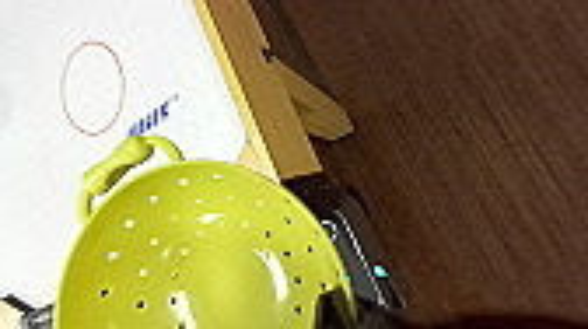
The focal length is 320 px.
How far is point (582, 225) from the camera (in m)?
0.808
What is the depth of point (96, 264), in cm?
15.3
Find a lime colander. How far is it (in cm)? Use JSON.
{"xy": [204, 253], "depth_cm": 17.3}
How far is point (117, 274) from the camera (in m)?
0.158
